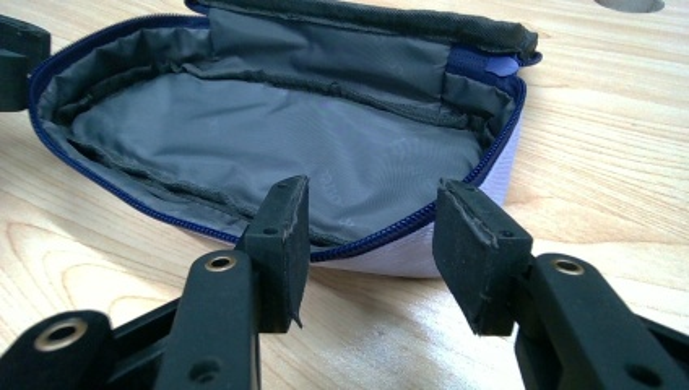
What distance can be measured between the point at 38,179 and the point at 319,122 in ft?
0.475

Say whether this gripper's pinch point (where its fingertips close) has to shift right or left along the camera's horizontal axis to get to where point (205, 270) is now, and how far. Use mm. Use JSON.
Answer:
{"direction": "left", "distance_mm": 35}

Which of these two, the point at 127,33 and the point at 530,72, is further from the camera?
the point at 530,72

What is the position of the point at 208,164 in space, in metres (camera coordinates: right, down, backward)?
(-0.066, -0.015, -0.173)

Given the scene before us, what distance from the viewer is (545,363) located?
0.063 m

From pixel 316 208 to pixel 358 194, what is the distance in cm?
2.0

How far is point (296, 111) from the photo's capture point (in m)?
0.195

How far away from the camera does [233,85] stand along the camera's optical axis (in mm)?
211

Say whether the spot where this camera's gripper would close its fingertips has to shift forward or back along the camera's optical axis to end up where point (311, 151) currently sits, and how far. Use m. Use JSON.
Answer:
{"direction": "forward", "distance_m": 0.063}

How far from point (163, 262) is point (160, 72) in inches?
5.22

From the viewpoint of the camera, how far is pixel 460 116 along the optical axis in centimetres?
17.8

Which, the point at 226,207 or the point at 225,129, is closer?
the point at 226,207

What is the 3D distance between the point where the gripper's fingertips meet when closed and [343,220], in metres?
0.034

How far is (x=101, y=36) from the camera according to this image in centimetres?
18.2

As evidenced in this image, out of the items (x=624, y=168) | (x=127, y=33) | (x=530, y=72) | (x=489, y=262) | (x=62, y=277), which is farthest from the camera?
(x=530, y=72)

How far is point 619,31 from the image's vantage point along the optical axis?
0.812ft

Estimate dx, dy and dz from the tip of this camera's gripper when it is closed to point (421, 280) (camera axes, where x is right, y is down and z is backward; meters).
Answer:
(0.020, 0.023, -0.019)

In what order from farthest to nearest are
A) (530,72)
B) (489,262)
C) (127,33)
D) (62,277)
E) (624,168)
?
(530,72)
(127,33)
(624,168)
(62,277)
(489,262)

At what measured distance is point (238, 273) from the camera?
0.219 feet

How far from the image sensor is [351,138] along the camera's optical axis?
179 mm

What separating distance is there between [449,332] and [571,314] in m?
0.068

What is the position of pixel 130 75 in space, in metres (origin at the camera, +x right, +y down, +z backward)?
(-0.123, -0.070, -0.203)

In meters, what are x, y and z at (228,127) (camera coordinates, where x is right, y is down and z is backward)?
(-0.061, -0.037, -0.189)

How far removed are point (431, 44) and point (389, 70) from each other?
0.025 m

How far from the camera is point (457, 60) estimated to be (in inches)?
6.63

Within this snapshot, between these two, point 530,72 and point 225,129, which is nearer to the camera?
point 225,129

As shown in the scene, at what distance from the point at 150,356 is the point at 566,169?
177 millimetres
